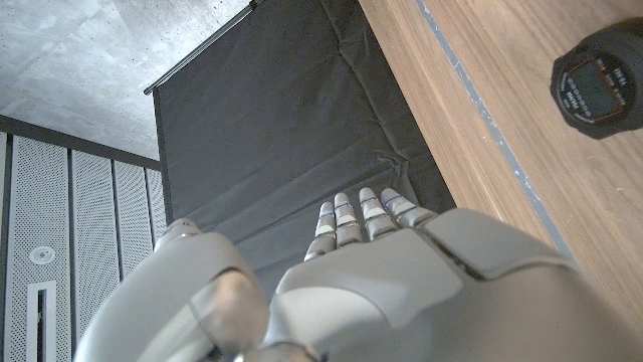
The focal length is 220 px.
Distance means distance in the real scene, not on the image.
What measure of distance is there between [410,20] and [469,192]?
306mm

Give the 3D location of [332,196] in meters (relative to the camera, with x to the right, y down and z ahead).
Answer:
(0.041, 0.024, 0.604)

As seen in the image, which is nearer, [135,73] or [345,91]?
[345,91]

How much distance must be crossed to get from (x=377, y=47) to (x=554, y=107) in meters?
0.549

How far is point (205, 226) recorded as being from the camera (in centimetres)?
73.4

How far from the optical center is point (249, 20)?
86.1cm

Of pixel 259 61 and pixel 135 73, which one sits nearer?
pixel 259 61

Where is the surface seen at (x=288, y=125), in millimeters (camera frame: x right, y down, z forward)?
(-88, -179, 702)

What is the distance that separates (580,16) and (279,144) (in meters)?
0.622

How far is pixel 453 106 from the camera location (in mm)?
360

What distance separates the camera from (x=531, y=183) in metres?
0.253

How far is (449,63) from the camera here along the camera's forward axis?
0.326m

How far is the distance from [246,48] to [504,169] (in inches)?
34.36

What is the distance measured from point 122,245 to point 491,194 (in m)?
1.662

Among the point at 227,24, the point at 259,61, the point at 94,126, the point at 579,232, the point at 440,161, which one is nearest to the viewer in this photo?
the point at 579,232

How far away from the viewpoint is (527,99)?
21.8 centimetres

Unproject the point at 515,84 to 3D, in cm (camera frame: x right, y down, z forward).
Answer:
(20.0, -9.4, 22.4)

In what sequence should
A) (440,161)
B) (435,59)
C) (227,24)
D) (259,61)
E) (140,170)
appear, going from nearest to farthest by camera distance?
1. (435,59)
2. (440,161)
3. (259,61)
4. (227,24)
5. (140,170)

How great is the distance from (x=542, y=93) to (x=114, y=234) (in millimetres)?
1707

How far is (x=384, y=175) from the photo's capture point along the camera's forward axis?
56.9 cm

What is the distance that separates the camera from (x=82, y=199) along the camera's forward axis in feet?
3.827

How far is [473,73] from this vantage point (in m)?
0.282

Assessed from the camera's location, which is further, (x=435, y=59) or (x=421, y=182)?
(x=421, y=182)
